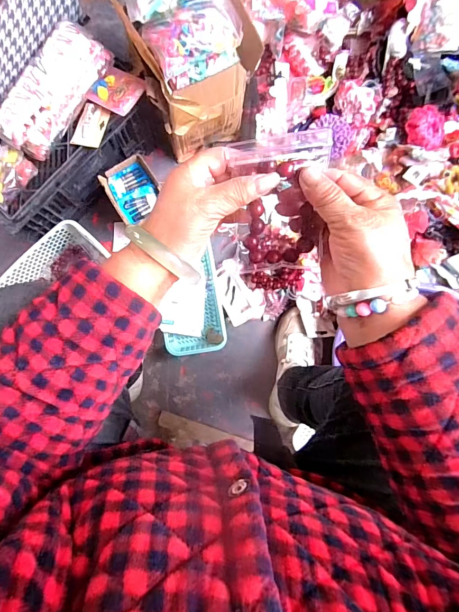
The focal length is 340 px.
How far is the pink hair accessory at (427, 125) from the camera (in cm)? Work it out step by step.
Endpoints: (427, 104), (427, 150)
Real size: about 9.7 cm
Size in pixels = 150 - 104 = 46 px
Distance = focal length * real size / size in pixels = 340 * 9.7 / 46 = 71.7 cm
